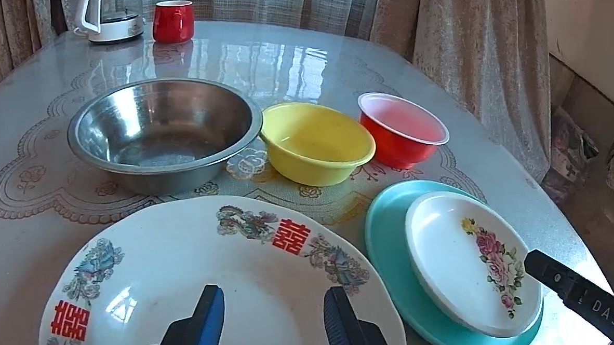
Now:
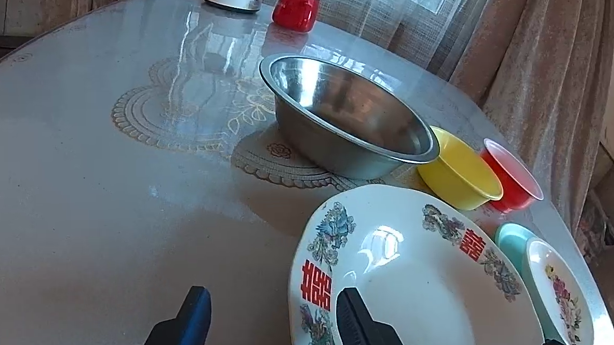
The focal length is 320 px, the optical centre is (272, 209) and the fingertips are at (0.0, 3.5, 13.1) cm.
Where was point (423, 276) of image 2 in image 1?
[229, 284]
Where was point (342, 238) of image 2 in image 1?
[106, 272]
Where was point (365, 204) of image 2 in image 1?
[136, 230]
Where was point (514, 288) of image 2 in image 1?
[357, 277]
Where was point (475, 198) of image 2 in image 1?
[332, 172]
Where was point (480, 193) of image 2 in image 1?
[332, 166]
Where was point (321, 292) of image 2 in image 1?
[75, 325]
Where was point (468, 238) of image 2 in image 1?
[284, 230]
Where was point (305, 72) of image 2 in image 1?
[121, 104]
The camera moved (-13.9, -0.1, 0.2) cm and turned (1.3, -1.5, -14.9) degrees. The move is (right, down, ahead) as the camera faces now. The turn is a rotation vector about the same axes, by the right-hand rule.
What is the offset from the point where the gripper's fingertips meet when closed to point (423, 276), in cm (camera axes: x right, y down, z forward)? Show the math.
Same point in image 1: (229, 284)
Lens distortion: too large to triangulate
Depth by eye ≈ 20.0 cm
Right of the camera ≈ 10.5 cm
Down from the camera ≈ 4.6 cm
From the fingertips = (right, down, depth) - fingertips = (10.5, 4.6, 20.0) - (0.0, 3.5, 13.1) = (10.5, 1.1, 6.9) cm
Between the fingers? no
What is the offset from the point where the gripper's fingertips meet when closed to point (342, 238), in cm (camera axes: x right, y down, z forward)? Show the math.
Same point in image 1: (106, 272)
Lens distortion: too large to triangulate
Depth by eye ≈ 17.0 cm
Right of the camera = (x - centre x) · depth / focal length = (342 - 272) · 17.0 / 320 = 3.7 cm
Down from the camera = (y - centre y) · depth / focal length = (238 - 209) · 17.0 / 320 = 1.5 cm
From the fingertips = (right, down, depth) - fingertips = (3.7, 1.5, 17.0) - (0.0, 3.5, 13.1) = (3.7, -2.0, 3.9) cm
Between the fingers? no
